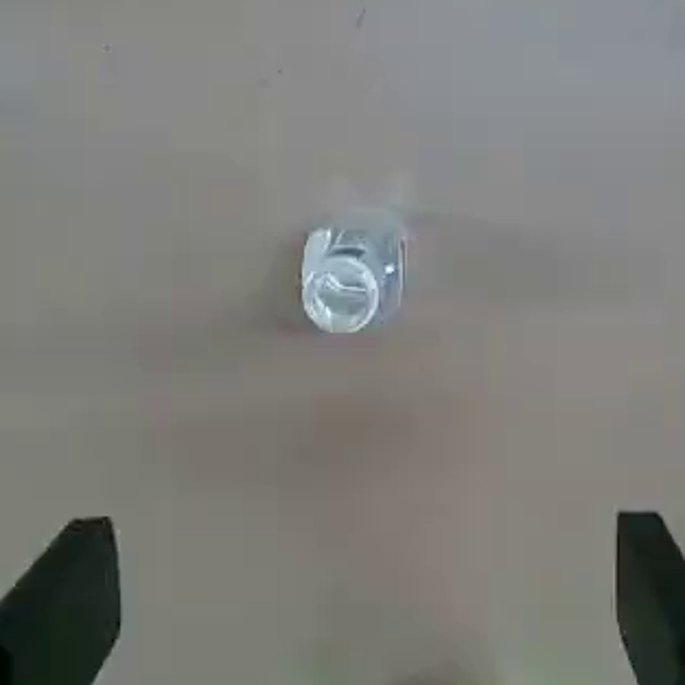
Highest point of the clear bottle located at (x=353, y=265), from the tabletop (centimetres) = 19
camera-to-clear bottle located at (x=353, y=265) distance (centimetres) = 46
